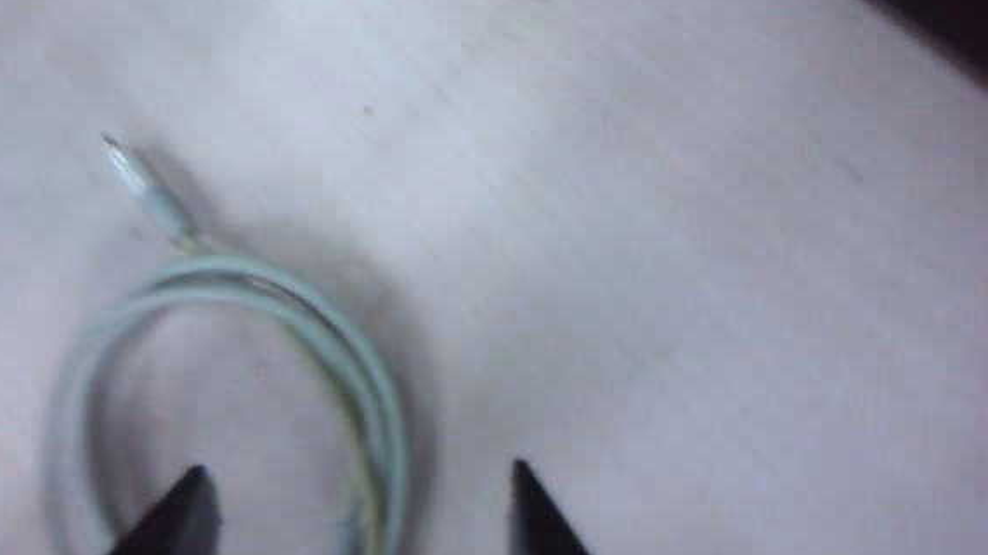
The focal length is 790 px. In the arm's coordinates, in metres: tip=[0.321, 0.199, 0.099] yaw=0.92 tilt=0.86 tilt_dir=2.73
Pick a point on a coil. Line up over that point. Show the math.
Coil: pixel (226, 398)
Spot straight below the gripper: (484, 448)
Offset right in the picture ~ -0.057 m
Offset up in the picture ~ 0.008 m
Picture right, in the arm's axes = (cos(yaw), sin(yaw)) = (cos(0.92), sin(0.92)) = (0.606, 0.796)
Picture up, in the arm's axes = (-sin(yaw), cos(yaw)) = (-0.796, 0.606)
Move = offset right * picture right + offset up * picture up = -0.057 * (0.606, 0.796) + 0.008 * (-0.796, 0.606) = (-0.041, -0.041) m
Target = tip + move = (0.321, 0.199) + (-0.041, -0.041) = (0.280, 0.158) m
Length of the move = sqrt((-0.041)**2 + (-0.041)**2) = 0.058 m
Lined up to begin with (within 0.02 m)? 0.058 >= 0.02, so no
